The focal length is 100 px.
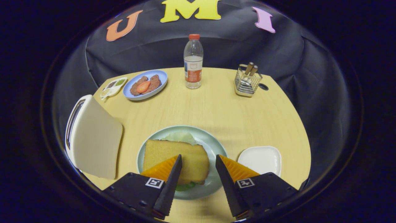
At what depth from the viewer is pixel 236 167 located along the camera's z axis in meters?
0.100

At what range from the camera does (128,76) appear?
1.405 feet

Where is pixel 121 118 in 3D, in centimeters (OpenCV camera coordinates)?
(-27.7, 1.9, 26.4)

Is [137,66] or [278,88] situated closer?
[278,88]

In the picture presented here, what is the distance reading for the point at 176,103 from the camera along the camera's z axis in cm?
32.1

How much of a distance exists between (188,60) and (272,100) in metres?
0.388

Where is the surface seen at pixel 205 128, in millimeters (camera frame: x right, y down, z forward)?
(13, 47, 263)

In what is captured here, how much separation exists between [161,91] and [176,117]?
0.513 feet

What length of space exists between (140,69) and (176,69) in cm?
31.5

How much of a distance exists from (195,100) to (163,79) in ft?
0.603

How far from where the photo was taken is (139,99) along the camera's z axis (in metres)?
0.303

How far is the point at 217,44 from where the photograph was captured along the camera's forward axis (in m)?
0.456

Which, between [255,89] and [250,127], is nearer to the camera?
[250,127]

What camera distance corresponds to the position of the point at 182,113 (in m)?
0.295

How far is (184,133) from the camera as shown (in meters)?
0.227

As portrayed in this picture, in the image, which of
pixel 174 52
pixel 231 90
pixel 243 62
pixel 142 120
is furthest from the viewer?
pixel 243 62

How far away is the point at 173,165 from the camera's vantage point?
10.7 cm
